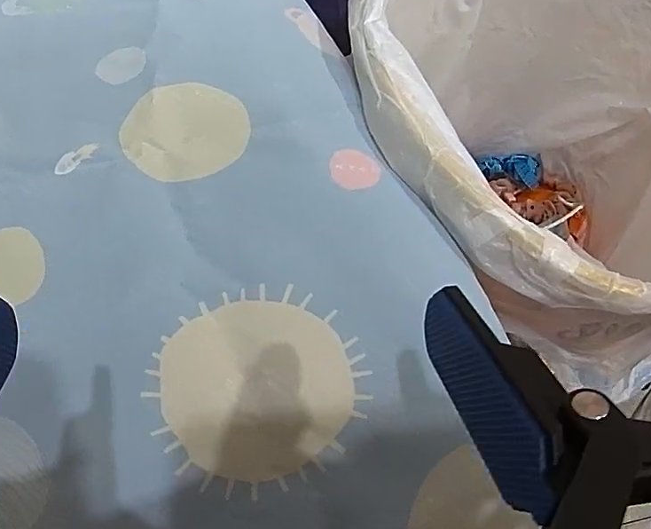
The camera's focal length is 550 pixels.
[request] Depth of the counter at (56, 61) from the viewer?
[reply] approximately 222 mm
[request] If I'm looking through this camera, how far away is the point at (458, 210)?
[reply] approximately 189 mm
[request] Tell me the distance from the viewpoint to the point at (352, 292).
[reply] approximately 185 mm
